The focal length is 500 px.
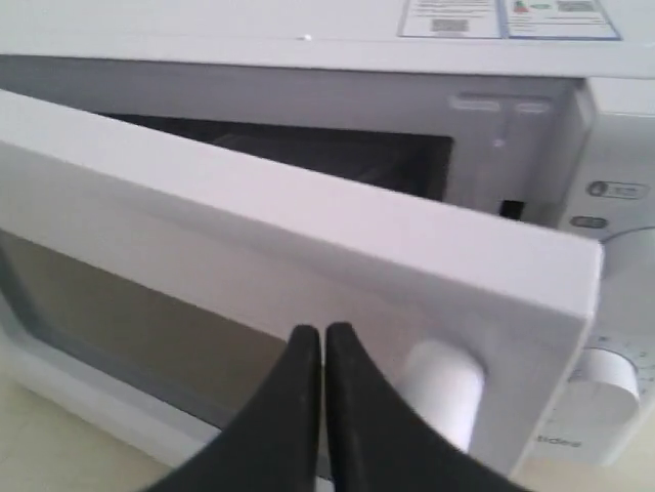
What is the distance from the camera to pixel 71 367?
340 millimetres

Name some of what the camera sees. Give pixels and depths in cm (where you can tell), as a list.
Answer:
- white dial (604, 394): 23.6 cm
- white bar handle (442, 394)

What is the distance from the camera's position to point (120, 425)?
321 millimetres

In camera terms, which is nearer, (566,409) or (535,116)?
(535,116)

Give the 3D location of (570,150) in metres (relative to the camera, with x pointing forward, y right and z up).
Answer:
(0.185, 0.089, 0.027)

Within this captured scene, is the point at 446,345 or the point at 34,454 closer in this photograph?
the point at 446,345

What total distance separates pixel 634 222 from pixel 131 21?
9.96 inches

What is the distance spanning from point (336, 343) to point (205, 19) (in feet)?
0.70

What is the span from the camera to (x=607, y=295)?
197 millimetres

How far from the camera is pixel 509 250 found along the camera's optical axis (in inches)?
4.46

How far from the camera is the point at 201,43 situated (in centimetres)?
23.7

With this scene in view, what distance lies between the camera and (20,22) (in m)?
0.28

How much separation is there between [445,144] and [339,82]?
0.06 meters

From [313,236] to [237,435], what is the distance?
54 millimetres

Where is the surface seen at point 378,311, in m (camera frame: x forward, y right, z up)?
(0.122, 0.013, -0.021)

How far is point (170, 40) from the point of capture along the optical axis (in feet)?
0.80

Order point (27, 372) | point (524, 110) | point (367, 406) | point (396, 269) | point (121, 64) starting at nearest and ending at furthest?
point (367, 406) < point (396, 269) < point (524, 110) < point (121, 64) < point (27, 372)

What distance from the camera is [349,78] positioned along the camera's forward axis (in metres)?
0.21
